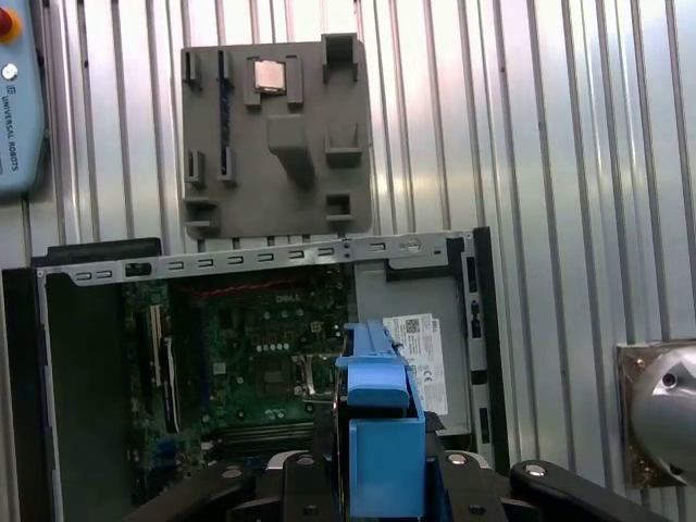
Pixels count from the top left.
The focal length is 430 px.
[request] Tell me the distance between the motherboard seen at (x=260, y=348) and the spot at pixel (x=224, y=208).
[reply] 16 centimeters
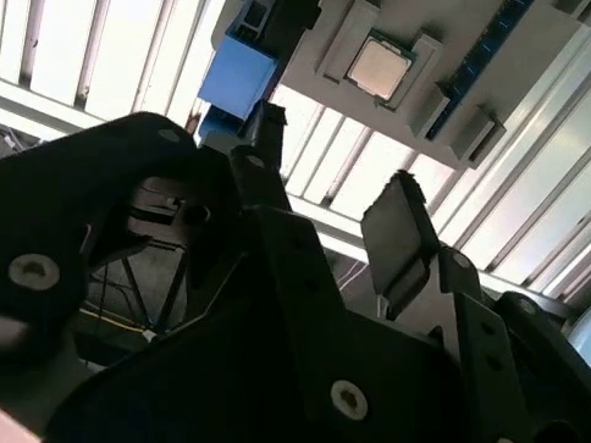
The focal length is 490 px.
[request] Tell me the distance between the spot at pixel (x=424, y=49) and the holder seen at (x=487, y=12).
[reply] 5 centimeters
